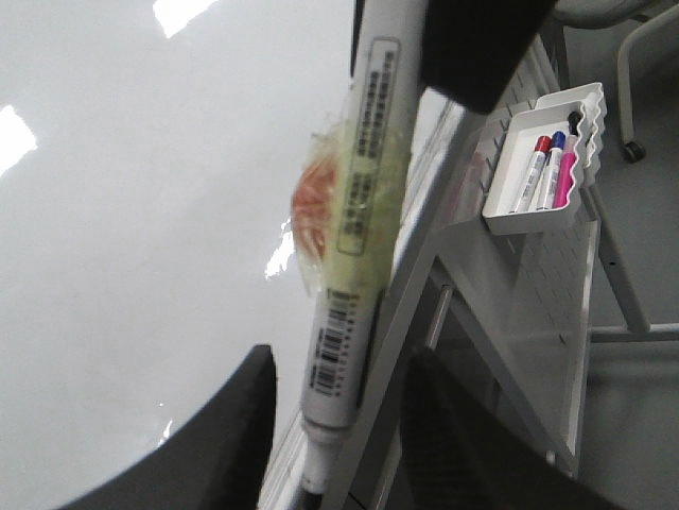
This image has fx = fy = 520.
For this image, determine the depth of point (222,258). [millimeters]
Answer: Approx. 291 millimeters.
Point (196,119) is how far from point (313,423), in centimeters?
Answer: Approx. 26 centimeters.
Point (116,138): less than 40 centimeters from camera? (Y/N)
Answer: Y.
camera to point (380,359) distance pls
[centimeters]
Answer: Approx. 33 centimeters.
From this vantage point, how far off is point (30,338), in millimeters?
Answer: Approx. 234 millimeters.
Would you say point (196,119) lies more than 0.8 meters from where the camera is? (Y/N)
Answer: N.
